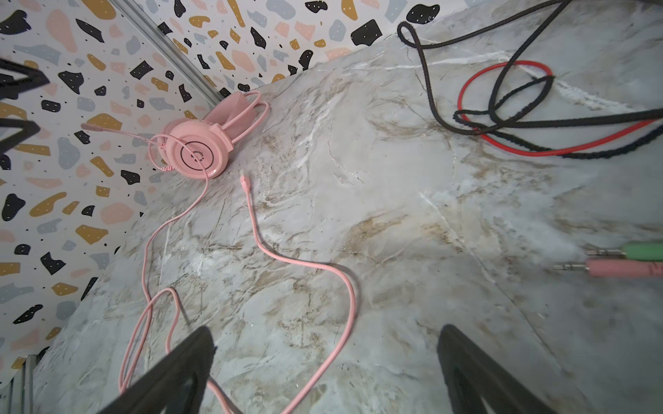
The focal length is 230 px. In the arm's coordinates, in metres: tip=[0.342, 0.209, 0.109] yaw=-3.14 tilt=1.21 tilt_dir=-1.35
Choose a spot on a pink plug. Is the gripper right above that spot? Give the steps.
Pink plug: at (602, 268)
Where the gripper would land: (393, 366)
Error right in the image ≈ 0.124 m
Error up in the image ≈ 0.034 m
Image right, in the arm's axes = (cos(yaw), sin(yaw)) = (cos(-3.14), sin(-3.14)) = (-1.000, -0.002)
Image up, in the arm's axes = (-sin(yaw), cos(yaw)) = (0.002, -1.000)
Move = error right × image right + error up × image up = 0.124 × (-1.000, -0.002) + 0.034 × (0.002, -1.000) = (-0.124, -0.034) m
New position = tip + move = (0.342, 0.209) + (-0.124, -0.034) = (0.218, 0.175) m
Length of the move = √((-0.124)² + (-0.034)²) = 0.129 m
Lined up (within 0.02 m)? 0.129 ≥ 0.02, so no
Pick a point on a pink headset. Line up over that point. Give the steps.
Pink headset: at (210, 135)
Where the gripper would land: (393, 366)
Error right in the image ≈ -0.242 m
Error up in the image ≈ 0.328 m
Image right, in the arm's axes = (cos(yaw), sin(yaw)) = (cos(-3.14), sin(-3.14)) = (-1.000, -0.002)
Image up, in the arm's axes = (-sin(yaw), cos(yaw)) = (0.002, -1.000)
Move = error right × image right + error up × image up = -0.242 × (-1.000, -0.002) + 0.328 × (0.002, -1.000) = (0.243, -0.328) m
New position = tip + move = (0.342, 0.209) + (0.243, -0.328) = (0.585, -0.119) m
Length of the move = √(0.243² + (-0.328)²) = 0.408 m
Lined up before the move (within 0.02 m)? 0.408 ≥ 0.02, so no
